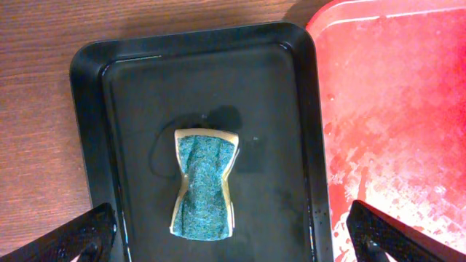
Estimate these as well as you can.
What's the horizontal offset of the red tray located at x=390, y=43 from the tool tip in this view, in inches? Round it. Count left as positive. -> -6
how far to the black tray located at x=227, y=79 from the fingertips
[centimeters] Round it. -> 15
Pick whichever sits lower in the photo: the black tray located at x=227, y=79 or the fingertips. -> the fingertips
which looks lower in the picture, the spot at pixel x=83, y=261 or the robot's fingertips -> the spot at pixel x=83, y=261
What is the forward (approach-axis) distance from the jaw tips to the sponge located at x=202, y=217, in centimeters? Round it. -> 8
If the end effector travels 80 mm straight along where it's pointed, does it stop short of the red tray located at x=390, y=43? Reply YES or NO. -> YES
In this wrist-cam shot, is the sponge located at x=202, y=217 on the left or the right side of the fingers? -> left
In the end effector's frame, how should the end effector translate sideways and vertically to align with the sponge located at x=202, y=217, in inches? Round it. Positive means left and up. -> 1, -3
